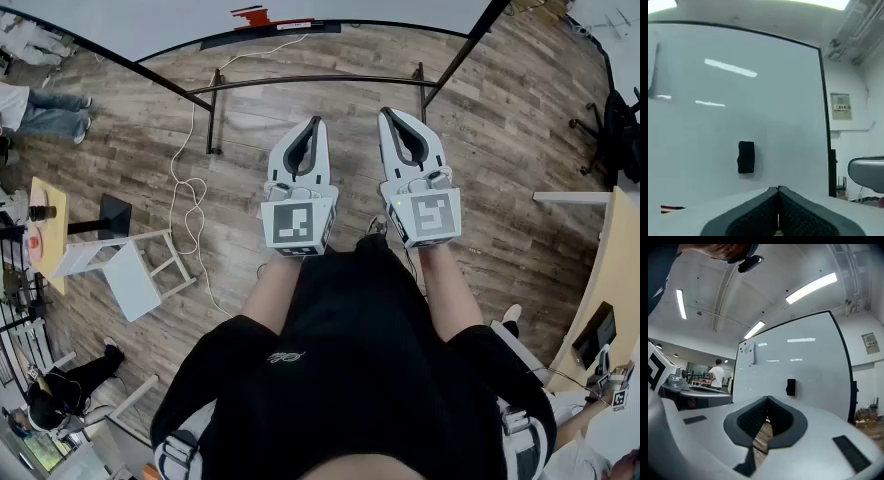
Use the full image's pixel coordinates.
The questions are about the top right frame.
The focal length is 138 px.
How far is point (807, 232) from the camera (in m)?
0.068
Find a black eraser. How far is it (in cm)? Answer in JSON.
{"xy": [745, 156], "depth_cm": 47.5}
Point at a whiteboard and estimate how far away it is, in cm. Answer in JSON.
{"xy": [705, 122], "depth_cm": 48.0}
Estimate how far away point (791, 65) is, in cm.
65.5
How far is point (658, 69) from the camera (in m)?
0.450
